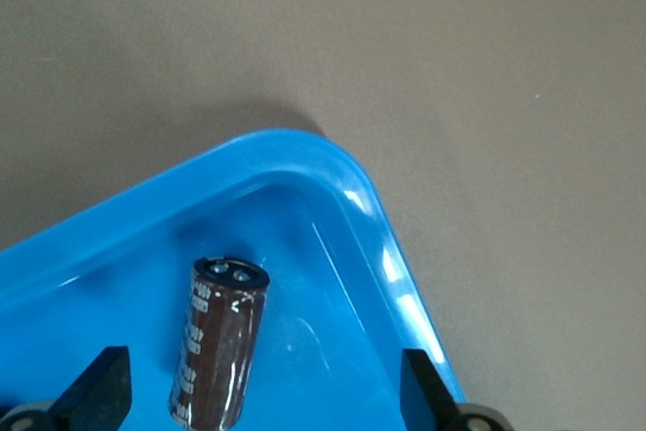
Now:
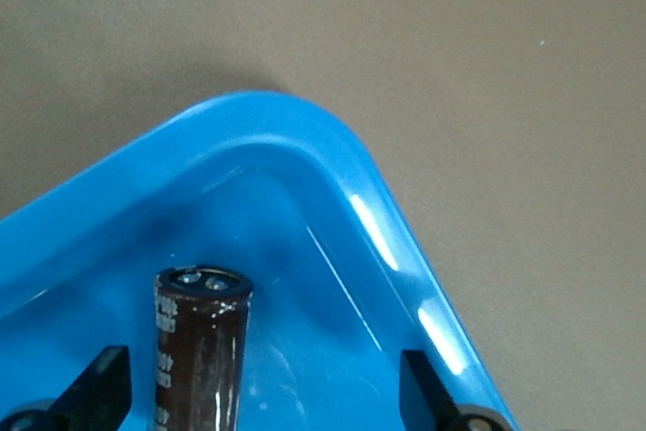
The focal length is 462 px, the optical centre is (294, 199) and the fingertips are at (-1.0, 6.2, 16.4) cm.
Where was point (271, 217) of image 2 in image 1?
[288, 223]
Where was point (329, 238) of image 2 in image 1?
[335, 245]
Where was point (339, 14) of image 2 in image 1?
[364, 58]
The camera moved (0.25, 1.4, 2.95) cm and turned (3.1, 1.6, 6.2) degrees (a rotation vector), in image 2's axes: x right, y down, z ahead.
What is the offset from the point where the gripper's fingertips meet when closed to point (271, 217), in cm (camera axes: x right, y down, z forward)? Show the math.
Same point in image 1: (288, 223)
Lens distortion: small
With the camera's turn undone = (288, 223) rotated by (-3.1, -1.6, -6.2) degrees = (279, 249)
Shift in y = 249 − 217 = 32 px
Pixels from centre = 249 − 199 = 50 px
Depth = (focal length × move down − pixels from centre × move ahead) / shift = (462 × 1.4 − 50 × 2.95) / 32 = (646.8 − 147.5) / 32 = 499.3 / 32 = 15.6 cm
Right of the camera = (x − centre x) × depth / focal length = (271 − 294) × 15.6 / 462 = -0.8 cm
Down from the camera = (y − centre y) × depth / focal length = (217 − 199) × 15.6 / 462 = 0.6 cm
From the fingertips = (right, down, depth) − fingertips = (-0.8, 0.6, 15.6) − (-1.0, 6.2, 16.4) = (0.2, -5.6, -0.8) cm
Would the fingertips close on that exact spot? no
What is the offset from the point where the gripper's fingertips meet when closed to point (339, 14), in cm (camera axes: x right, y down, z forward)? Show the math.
Same point in image 1: (364, 58)
Lens distortion: small
With the camera's turn undone = (364, 58) rotated by (-3.1, -1.6, -6.2) degrees = (336, 79)
Shift in y = 79 − 14 = 65 px
Pixels from centre = 79 − 199 = -120 px
Depth = (focal length × move down − pixels from centre × move ahead) / shift = (462 × 1.4 − (-120) × 2.95) / 65 = (646.8 − (-354)) / 65 = 1000.8 / 65 = 15.4 cm
Right of the camera = (x − centre x) × depth / focal length = (339 − 294) × 15.4 / 462 = 1.5 cm
Down from the camera = (y − centre y) × depth / focal length = (14 − 199) × 15.4 / 462 = -6.2 cm
From the fingertips = (right, down, depth) − fingertips = (1.5, -6.2, 15.4) − (-1.0, 6.2, 16.4) = (2.5, -12.4, -1.0) cm
Would the fingertips close on that exact spot? no
